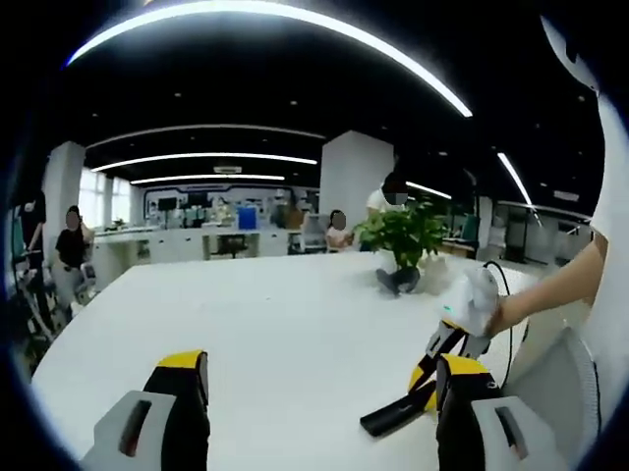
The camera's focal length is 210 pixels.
From the camera, how far is the spot at pixel [223, 282]?
From the lens, the spot at pixel [223, 282] is about 2.3 feet away.

From the camera, how far is the spot at pixel [297, 131]?
From the lens, the spot at pixel [297, 131] is about 9.8 feet away.

From the camera, how far is the spot at pixel [357, 173]?
From the lens, the spot at pixel [357, 173] is about 8.9 feet away.

